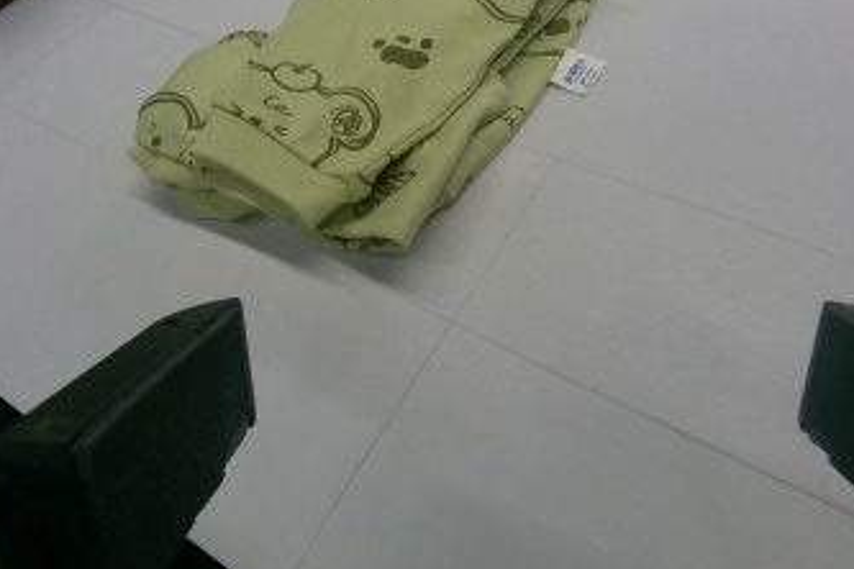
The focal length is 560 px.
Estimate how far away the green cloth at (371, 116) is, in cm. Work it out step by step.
Physical size ≈ 16.9 cm
Edges: (139, 116), (524, 116)
Size in pixels = 524 - 139 = 385 px
Distance = focal length × physical size / size in pixels = 560 × 16.9 / 385 = 24.6 cm
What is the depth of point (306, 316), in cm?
22.1
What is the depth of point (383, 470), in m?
0.188
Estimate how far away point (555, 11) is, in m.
0.287
